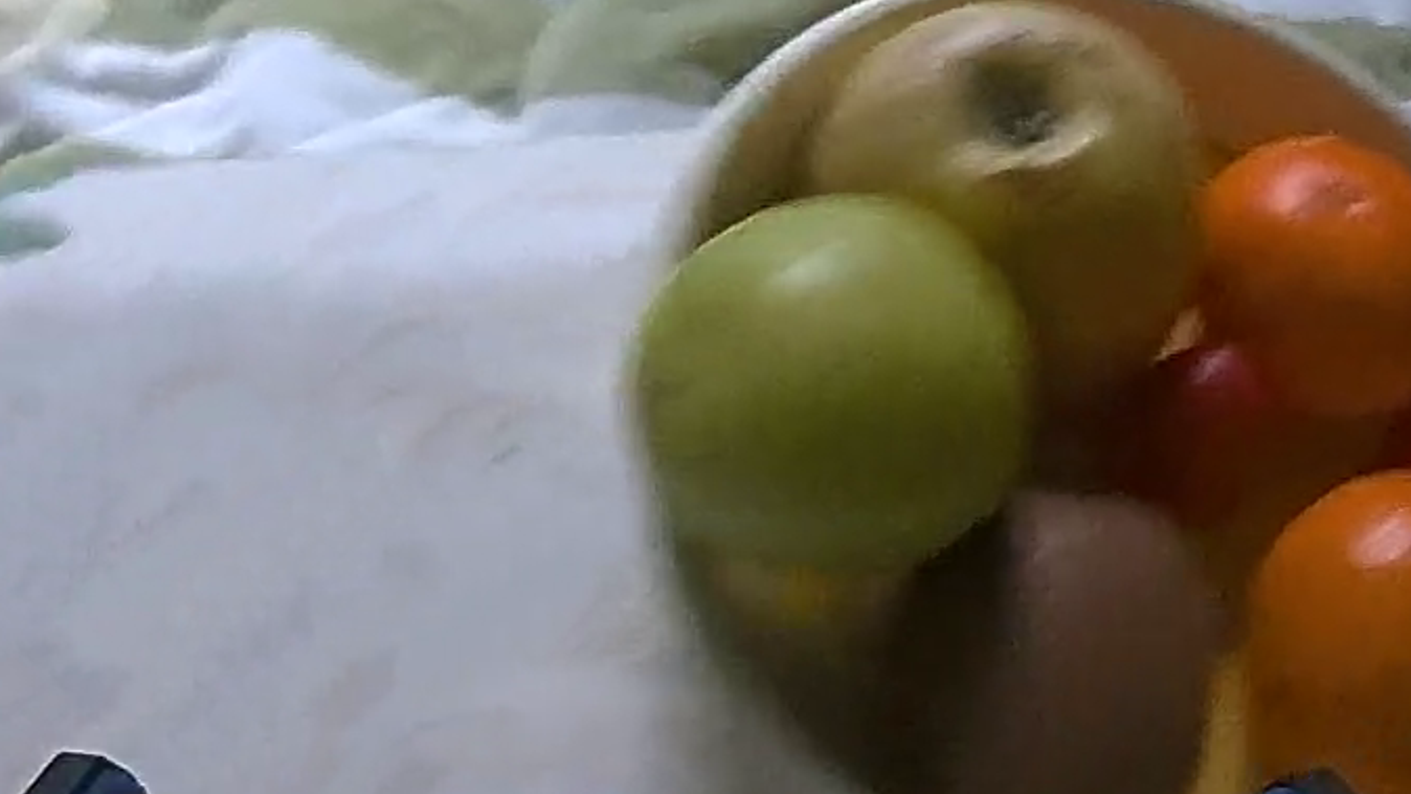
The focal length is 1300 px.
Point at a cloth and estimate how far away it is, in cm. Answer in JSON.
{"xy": [292, 587], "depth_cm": 21.6}
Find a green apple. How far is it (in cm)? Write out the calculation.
Location: (832, 378)
Edges: (665, 521), (991, 268)
Span in the image = √((991 − 665)² + (521 − 268)²) = 413 px
Actual span ≈ 5.6 cm
Distance = focal length × actual span ÷ span in the image = 1300 × 5.6 ÷ 413 = 17.6 cm
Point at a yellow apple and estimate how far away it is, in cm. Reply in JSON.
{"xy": [1012, 156], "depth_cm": 19.4}
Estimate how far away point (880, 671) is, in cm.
19.1
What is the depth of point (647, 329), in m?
0.175
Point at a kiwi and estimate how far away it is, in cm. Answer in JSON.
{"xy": [1074, 702], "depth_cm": 17.4}
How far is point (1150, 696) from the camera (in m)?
0.178
